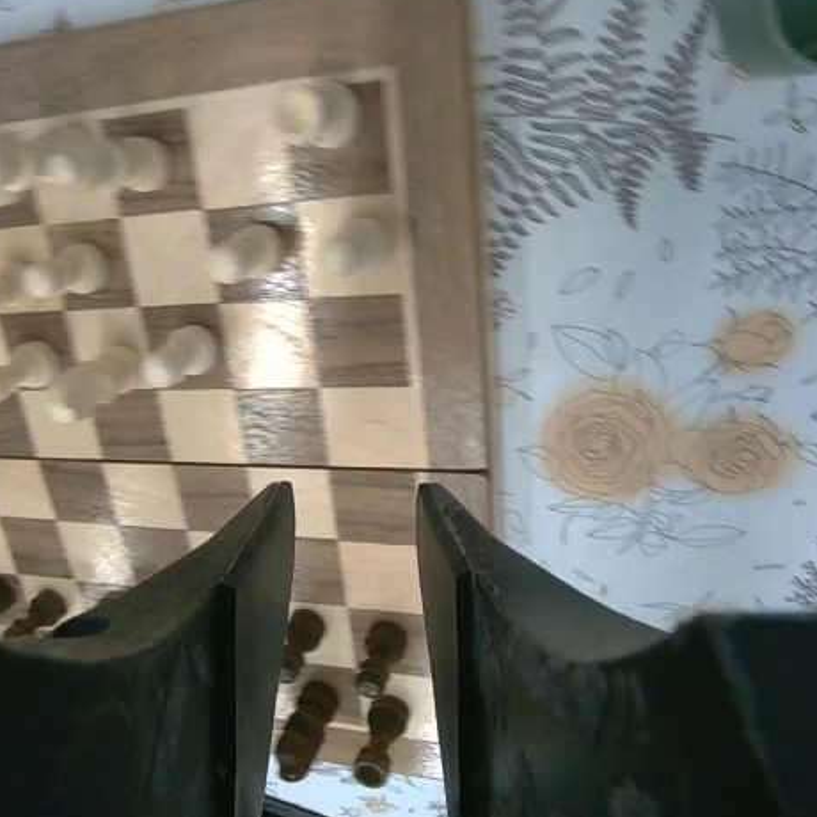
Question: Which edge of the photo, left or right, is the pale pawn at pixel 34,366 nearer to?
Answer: left

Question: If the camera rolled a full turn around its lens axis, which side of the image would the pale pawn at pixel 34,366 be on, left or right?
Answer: left

